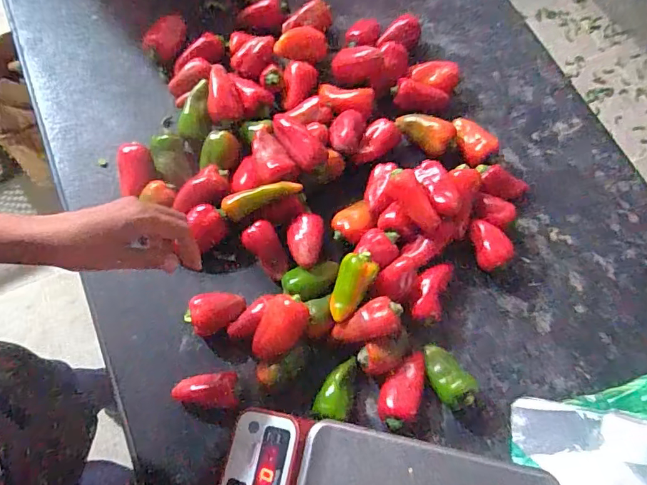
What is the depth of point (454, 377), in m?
0.505
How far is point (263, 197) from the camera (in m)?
0.560
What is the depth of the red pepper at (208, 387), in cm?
51.9
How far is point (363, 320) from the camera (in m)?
0.508
